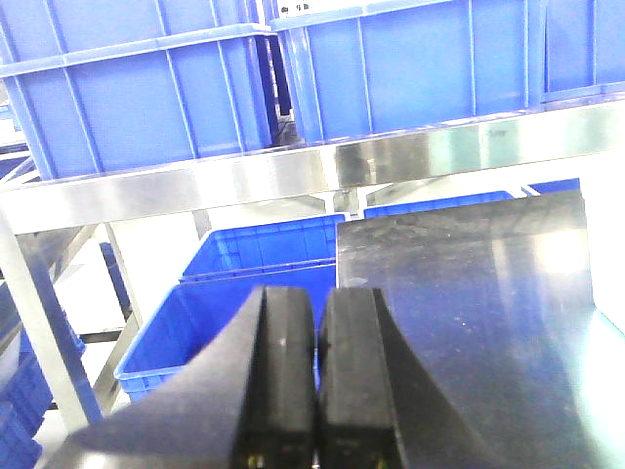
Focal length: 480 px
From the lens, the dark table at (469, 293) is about 0.420 m away.
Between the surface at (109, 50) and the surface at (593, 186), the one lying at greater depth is the surface at (109, 50).
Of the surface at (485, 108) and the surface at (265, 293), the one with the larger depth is the surface at (485, 108).
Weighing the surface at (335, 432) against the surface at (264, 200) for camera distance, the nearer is the surface at (335, 432).
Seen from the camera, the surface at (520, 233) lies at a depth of 0.512 m.
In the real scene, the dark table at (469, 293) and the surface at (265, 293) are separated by 0.347 m, point to point.
